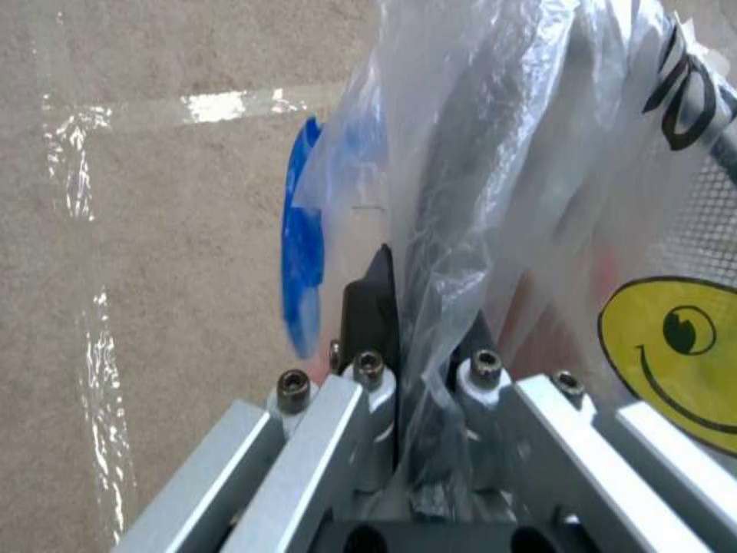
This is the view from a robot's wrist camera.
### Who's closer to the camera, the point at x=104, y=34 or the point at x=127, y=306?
The point at x=127, y=306.

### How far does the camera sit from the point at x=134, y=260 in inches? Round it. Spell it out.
Nineteen inches.

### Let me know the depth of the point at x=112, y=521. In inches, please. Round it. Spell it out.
Fifteen inches.

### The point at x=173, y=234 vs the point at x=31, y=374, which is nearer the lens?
The point at x=31, y=374.

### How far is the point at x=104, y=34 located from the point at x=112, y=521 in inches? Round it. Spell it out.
Twenty-one inches.

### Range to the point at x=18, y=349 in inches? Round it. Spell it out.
Sixteen inches.

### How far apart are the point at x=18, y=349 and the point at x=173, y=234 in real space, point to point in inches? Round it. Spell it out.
Seven inches.

